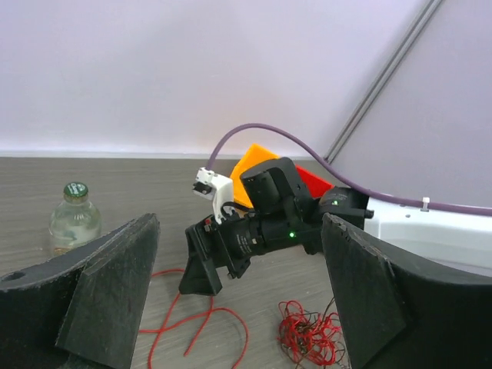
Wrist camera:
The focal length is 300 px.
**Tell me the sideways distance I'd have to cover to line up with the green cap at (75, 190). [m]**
It comes to 0.211 meters to the left.

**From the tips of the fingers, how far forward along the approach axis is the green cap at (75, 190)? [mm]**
Estimated 158 millimeters.

